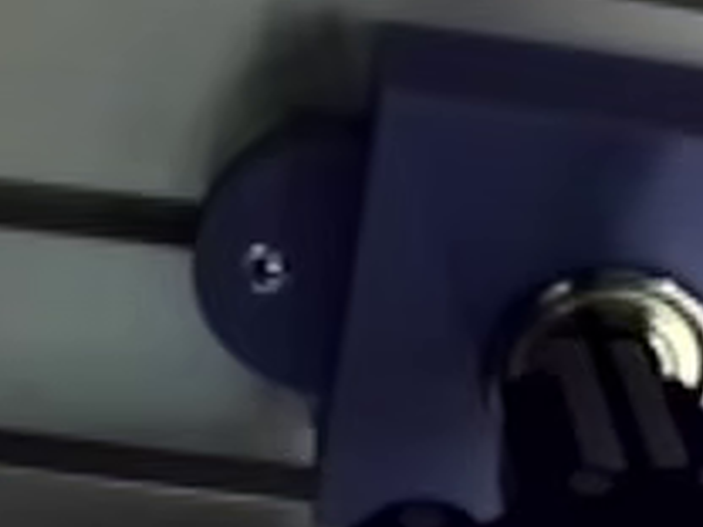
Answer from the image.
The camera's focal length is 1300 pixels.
how far the housing at (599, 194) from the bearing at (626, 302)
(Unit: metres) Answer in JSON.
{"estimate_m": 0.016}
What depth would a depth sensor at the camera report for the point at (99, 130), in metres? Answer in JSON.
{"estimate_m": 0.190}
How far is the point at (62, 413) away from the point at (329, 207), in metres? Answer in JSON.
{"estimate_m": 0.066}
How far does the camera sit from the bearing at (626, 302), in metres? Answer in JSON.
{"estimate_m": 0.172}
Please compare the point at (62, 413) and the point at (103, 119) and say which is nearer to the camera. Answer in JSON.
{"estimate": "point at (103, 119)"}
I'm checking: the housing at (599, 194) further than 0.08 metres from the camera? Answer in JSON.
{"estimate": true}
